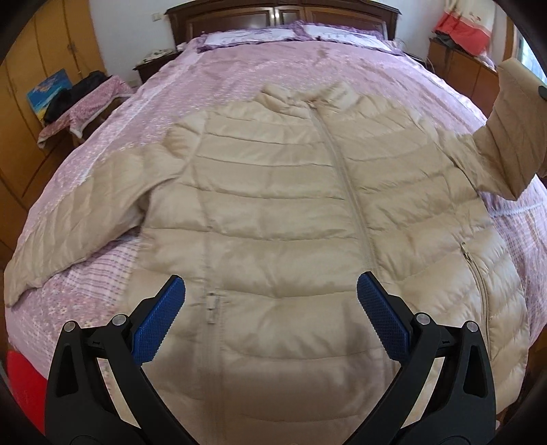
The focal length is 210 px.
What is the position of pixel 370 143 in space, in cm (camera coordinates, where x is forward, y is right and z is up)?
(23.7, 13.0, 9.8)

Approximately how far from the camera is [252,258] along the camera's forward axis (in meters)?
0.16

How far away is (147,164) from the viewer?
222mm

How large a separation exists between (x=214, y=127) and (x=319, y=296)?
25.2 centimetres

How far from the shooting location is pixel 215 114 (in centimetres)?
28.5

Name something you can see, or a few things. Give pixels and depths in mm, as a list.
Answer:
- pink bed (291, 65): 549 mm

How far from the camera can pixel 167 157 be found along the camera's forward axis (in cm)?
23.2

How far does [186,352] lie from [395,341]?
0.14m

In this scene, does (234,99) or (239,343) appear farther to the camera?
(234,99)

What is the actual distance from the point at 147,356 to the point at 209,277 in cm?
9.9

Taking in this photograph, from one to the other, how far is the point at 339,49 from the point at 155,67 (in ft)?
4.76

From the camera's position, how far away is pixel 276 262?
6.24 inches

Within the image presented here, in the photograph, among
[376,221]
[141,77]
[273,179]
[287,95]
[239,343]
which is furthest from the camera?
[141,77]

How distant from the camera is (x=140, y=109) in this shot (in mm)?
456

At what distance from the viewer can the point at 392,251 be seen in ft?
0.51

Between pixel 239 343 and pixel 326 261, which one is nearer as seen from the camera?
pixel 239 343

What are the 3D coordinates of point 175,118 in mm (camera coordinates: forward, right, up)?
(364, -198, 208)

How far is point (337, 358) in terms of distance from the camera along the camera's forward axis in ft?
0.35
